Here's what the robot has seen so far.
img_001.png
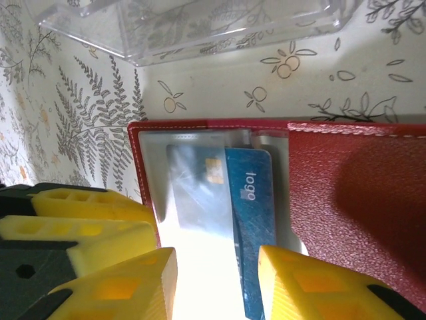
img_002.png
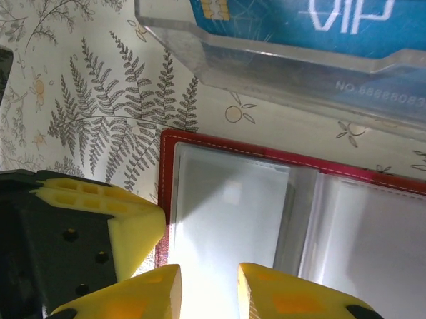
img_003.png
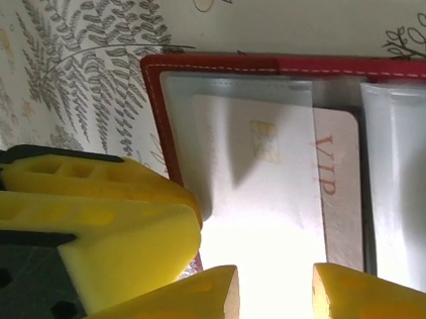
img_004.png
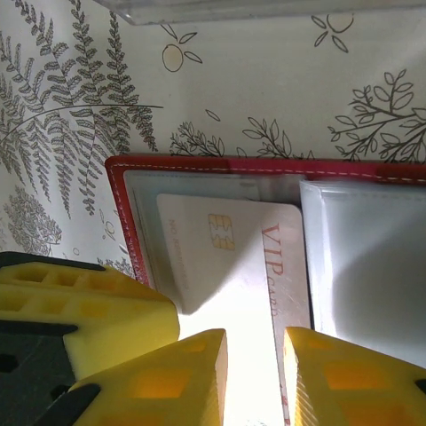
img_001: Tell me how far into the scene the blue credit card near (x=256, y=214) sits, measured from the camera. 10.3 centimeters
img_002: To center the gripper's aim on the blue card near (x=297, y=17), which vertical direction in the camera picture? up
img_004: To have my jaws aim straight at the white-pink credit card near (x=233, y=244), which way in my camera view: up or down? up
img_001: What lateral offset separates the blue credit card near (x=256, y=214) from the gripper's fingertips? 1.5 centimeters right
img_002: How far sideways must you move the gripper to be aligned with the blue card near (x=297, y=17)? 2.6 centimeters right
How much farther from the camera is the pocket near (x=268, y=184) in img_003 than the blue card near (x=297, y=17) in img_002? 3.2 centimeters
